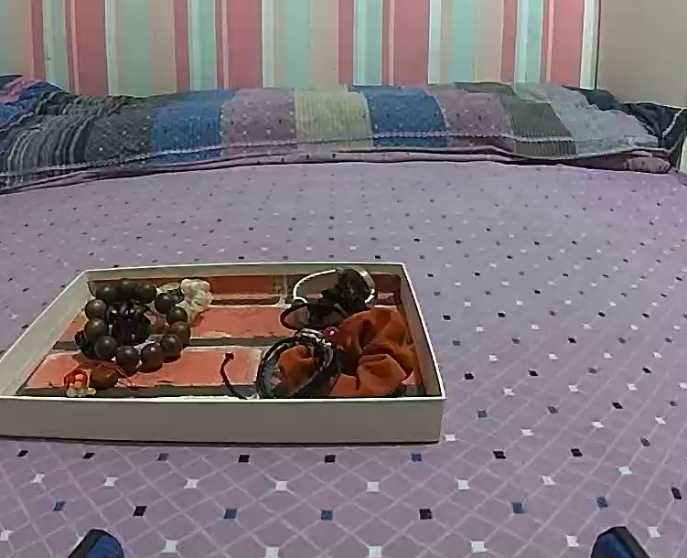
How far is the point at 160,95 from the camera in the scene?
1649 mm

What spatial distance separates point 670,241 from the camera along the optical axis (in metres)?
0.740

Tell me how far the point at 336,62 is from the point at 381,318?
1.555 m

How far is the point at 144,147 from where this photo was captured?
3.935ft

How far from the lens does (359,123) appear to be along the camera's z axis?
1.225 m

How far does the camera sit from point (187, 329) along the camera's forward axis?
1.517 feet

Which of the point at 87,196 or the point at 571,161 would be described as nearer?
the point at 87,196

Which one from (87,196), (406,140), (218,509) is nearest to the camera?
(218,509)

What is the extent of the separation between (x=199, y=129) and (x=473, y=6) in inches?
41.26

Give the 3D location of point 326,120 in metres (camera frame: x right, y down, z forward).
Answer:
(-0.038, -0.354, 1.225)

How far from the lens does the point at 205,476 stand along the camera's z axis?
1.029ft

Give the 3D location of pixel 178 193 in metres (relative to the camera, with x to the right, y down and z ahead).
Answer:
(-0.301, -0.164, 1.009)

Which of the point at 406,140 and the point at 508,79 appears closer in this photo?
the point at 406,140

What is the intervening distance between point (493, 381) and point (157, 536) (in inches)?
10.53

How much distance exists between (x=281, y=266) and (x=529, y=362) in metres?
0.256

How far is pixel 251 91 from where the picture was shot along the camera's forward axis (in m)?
1.526

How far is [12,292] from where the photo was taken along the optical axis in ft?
1.996

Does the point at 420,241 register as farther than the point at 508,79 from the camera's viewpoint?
No

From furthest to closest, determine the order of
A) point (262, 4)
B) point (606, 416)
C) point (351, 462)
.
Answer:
point (262, 4) > point (606, 416) > point (351, 462)

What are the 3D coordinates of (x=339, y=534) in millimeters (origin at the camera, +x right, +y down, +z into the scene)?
(-2, 131, 270)

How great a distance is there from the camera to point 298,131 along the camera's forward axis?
1.215 metres

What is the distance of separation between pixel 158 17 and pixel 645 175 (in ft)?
5.040

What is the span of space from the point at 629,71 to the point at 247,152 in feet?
3.865
